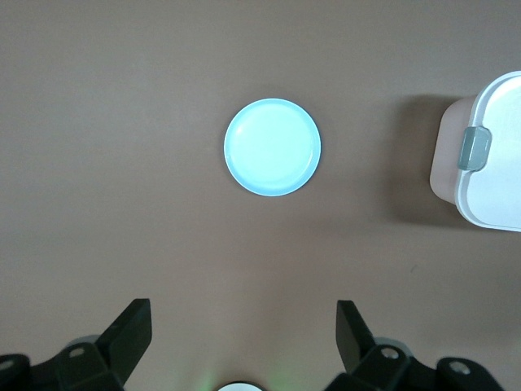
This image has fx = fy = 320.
the empty light blue plate at (272, 148) measured width:
18.5 centimeters.
depth of the box at (488, 155):
46.9 centimeters.
